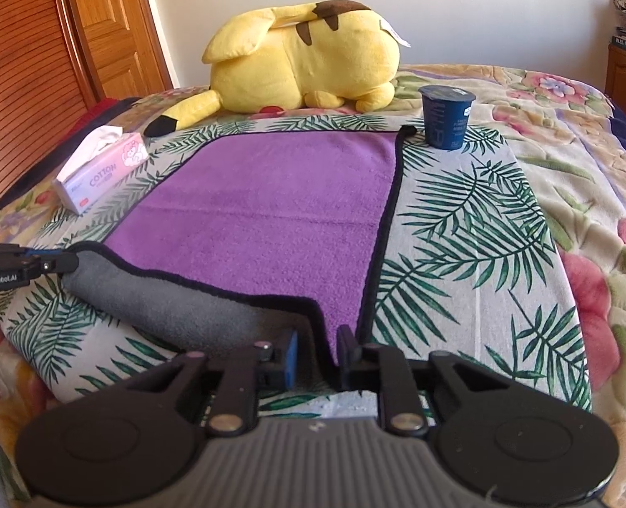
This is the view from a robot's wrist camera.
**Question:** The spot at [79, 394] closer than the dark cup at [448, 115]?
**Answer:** Yes.

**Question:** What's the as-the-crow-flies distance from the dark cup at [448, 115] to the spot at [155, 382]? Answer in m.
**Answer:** 0.353 meters.

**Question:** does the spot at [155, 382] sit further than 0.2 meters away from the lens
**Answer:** No.

